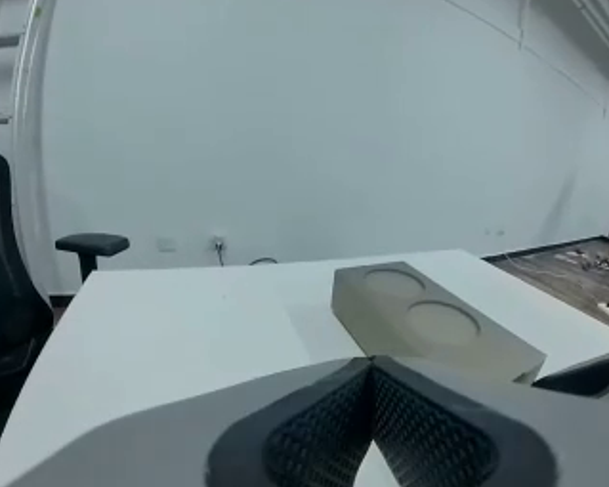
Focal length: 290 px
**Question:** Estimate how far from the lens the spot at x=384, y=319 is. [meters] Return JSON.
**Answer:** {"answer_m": 0.287}

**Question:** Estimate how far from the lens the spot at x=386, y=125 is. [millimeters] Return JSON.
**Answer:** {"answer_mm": 1699}

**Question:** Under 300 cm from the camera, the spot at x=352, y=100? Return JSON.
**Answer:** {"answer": true}

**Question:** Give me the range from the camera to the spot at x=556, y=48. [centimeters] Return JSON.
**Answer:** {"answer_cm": 178.9}

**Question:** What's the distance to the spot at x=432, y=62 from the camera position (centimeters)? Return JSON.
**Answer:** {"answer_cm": 160.3}

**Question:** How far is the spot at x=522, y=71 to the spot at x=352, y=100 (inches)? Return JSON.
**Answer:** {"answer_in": 68.3}

